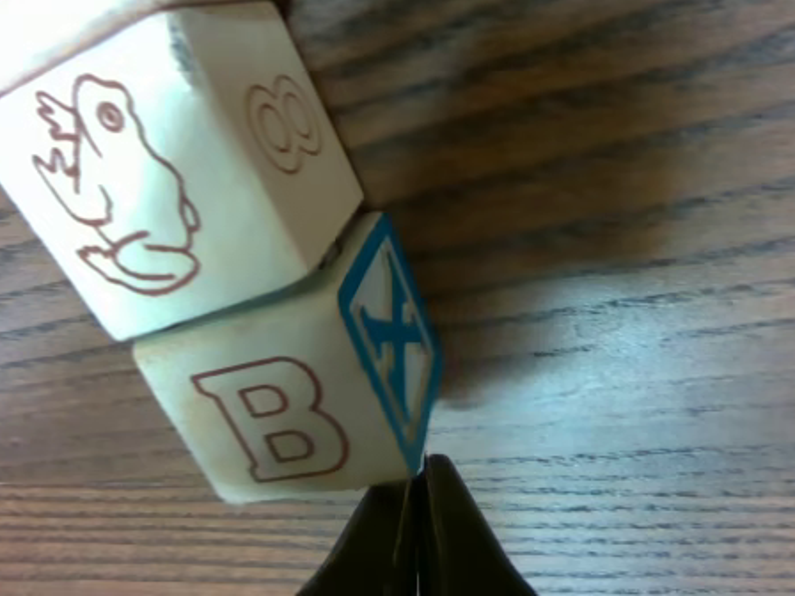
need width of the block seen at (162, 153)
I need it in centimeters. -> 3.8 cm
